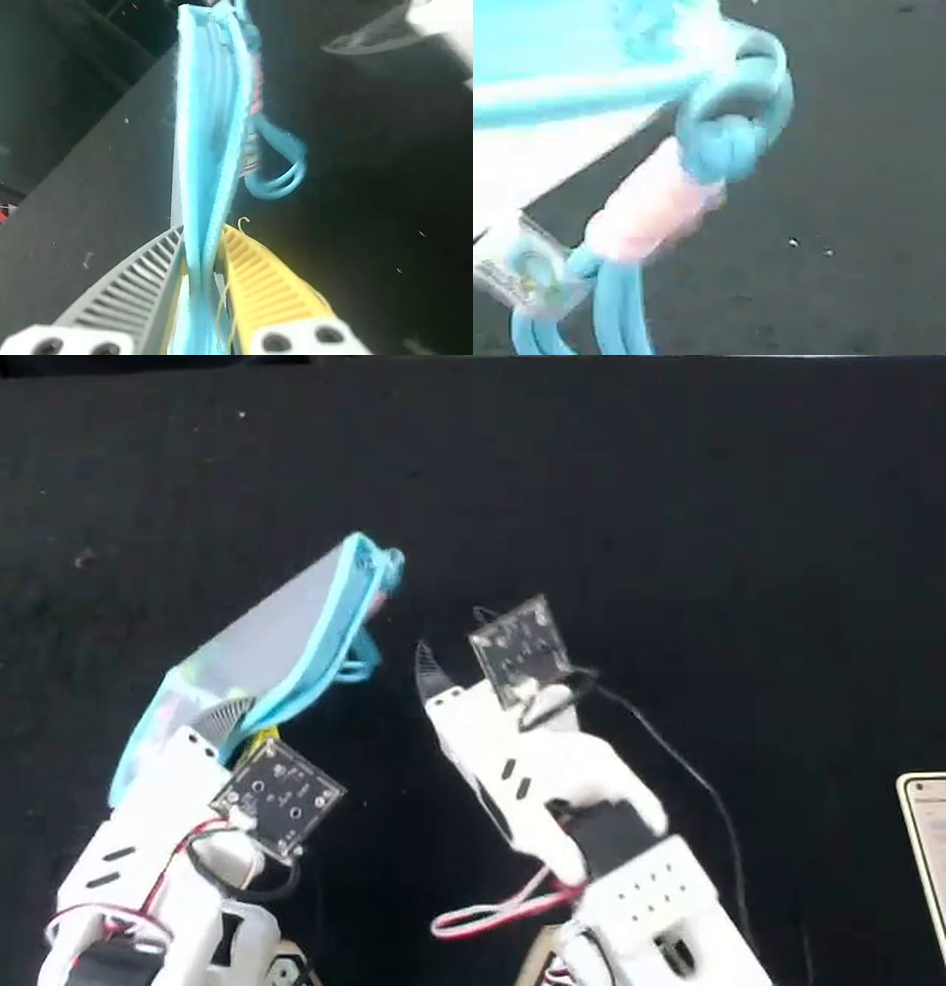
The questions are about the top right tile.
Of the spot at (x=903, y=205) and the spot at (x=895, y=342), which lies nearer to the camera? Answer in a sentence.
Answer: That would be the spot at (x=895, y=342).
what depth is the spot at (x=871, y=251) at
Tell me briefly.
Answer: Roughly 281 mm.
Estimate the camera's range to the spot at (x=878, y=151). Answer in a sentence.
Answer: The camera is 315 mm from the spot at (x=878, y=151).
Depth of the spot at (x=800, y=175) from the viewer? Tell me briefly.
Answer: 308 mm from the camera.
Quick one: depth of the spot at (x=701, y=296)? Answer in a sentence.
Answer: It's about 273 mm away.
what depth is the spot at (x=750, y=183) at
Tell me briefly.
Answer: 307 mm, roughly.
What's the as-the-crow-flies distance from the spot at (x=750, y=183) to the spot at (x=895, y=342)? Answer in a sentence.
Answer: It's about 88 mm.
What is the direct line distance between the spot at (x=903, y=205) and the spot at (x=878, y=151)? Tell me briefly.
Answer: ~30 mm
